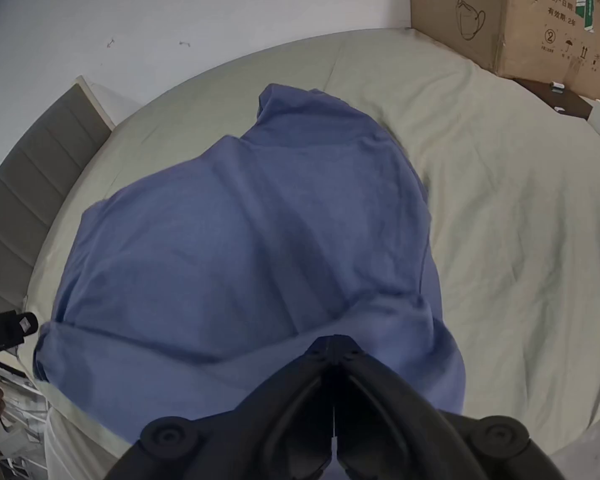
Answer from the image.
Tell me whether point (345, 144) is closer to the camera than point (302, 250).
A. Yes B. No
B
Estimate depth: point (145, 118).
A. 0.073m B. 0.154m C. 0.324m D. 0.684m
D
Hey, which is nearer the camera, point (302, 159) or point (461, 348)?
A. point (461, 348) B. point (302, 159)
A
how far is it point (137, 288) to point (461, 348)
A. 1.104m B. 0.326m C. 0.600m D. 0.177m
B
Roughly how far is point (345, 144) from point (302, 250) in the actual scene?
A. 0.133m B. 0.229m
A
Let me know the depth of point (339, 120).
A. 1.120m B. 0.130m C. 0.546m D. 0.266m
D
